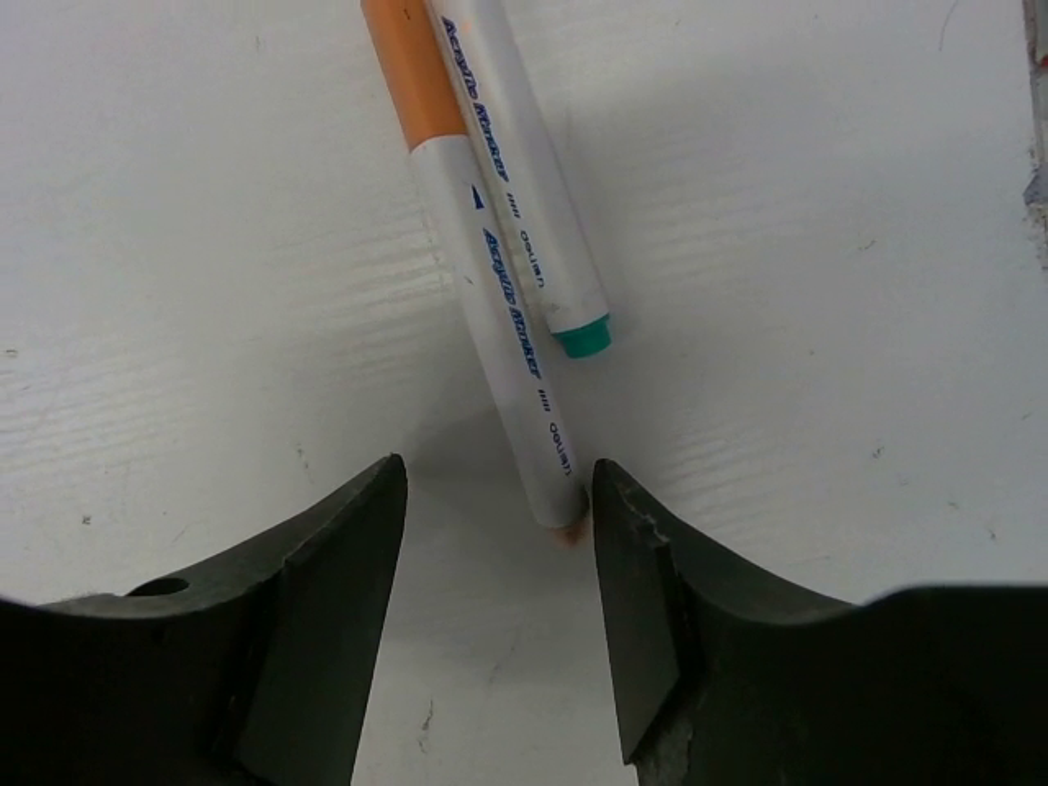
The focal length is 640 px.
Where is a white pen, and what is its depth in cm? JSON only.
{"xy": [446, 164], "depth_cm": 13.1}
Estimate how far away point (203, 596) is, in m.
0.070
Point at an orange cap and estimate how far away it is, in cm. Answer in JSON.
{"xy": [423, 123], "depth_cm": 13.0}
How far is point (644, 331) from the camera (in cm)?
14.4
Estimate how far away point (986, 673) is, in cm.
3.2
